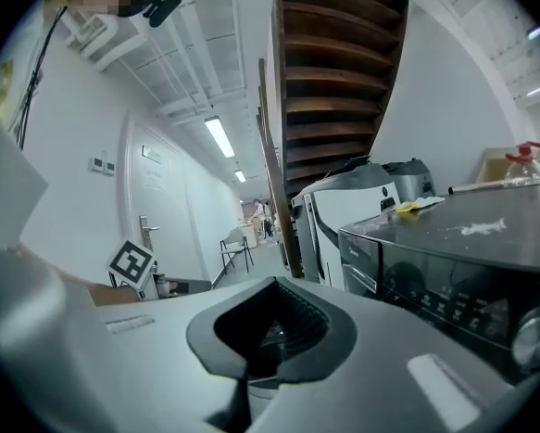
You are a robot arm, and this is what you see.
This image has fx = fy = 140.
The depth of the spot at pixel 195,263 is 6 feet.
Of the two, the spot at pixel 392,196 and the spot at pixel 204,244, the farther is the spot at pixel 204,244.
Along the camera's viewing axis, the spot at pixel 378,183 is 2 feet out.
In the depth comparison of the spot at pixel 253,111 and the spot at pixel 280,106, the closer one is the spot at pixel 280,106.
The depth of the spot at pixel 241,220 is 13 feet.
